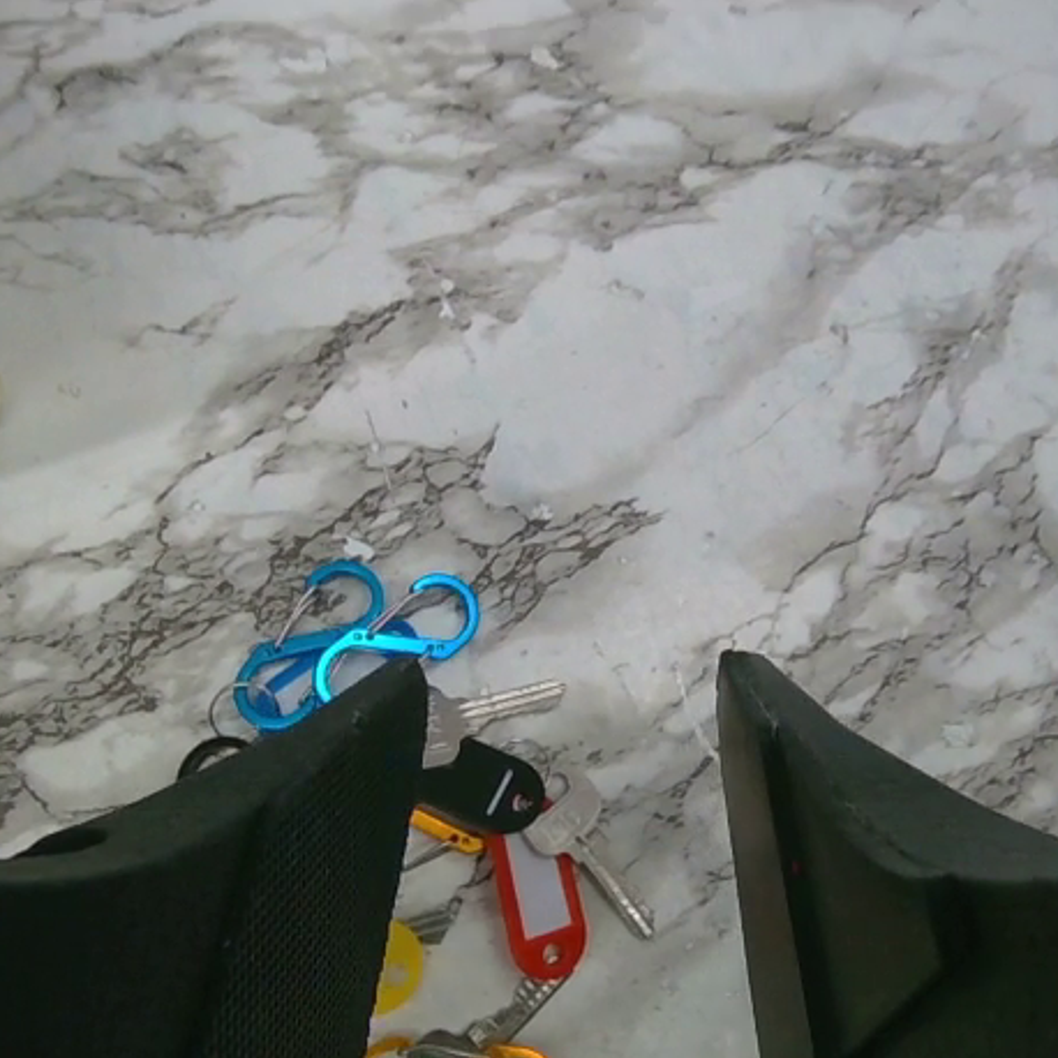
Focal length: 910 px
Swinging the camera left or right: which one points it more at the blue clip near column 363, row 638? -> Left.
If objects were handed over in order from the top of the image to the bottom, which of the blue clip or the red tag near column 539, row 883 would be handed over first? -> The blue clip.
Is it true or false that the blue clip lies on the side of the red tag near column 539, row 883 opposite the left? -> False.
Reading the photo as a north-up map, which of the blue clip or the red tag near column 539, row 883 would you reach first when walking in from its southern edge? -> The red tag.
